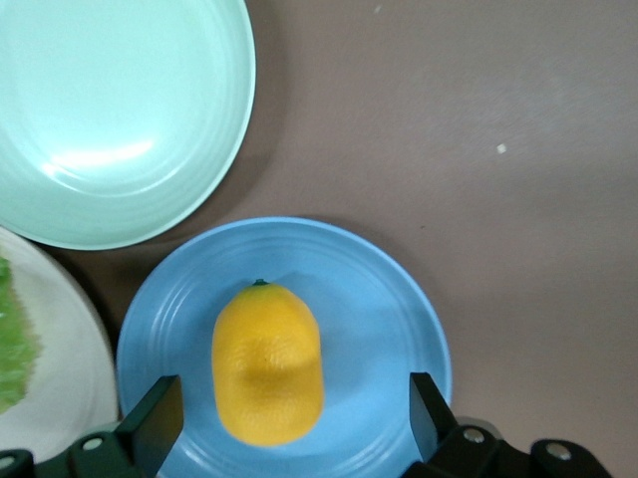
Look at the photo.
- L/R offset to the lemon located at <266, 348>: 15 millimetres left
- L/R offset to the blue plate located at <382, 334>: 48 millimetres right
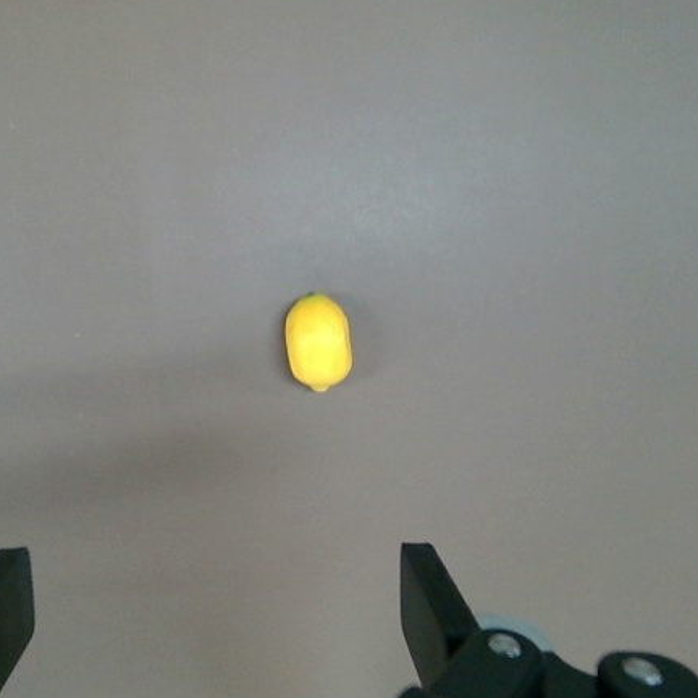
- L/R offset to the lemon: 67 millimetres right
